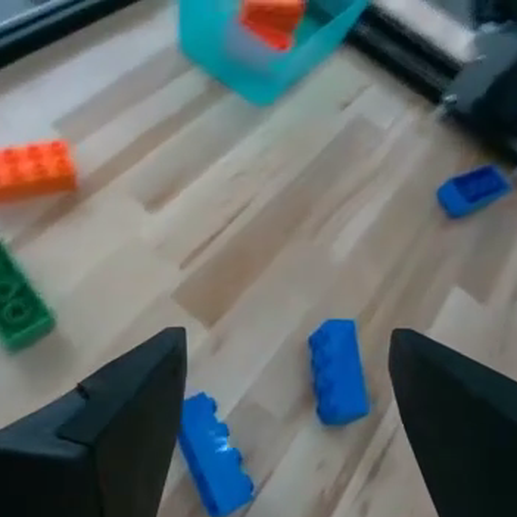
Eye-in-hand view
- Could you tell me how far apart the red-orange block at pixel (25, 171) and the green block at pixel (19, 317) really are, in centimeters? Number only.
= 11.0
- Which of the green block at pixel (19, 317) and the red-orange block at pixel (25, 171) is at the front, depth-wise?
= green block
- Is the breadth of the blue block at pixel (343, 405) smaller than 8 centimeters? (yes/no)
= Yes.
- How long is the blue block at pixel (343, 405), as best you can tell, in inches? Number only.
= 2.6
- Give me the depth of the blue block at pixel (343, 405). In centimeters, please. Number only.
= 29.7
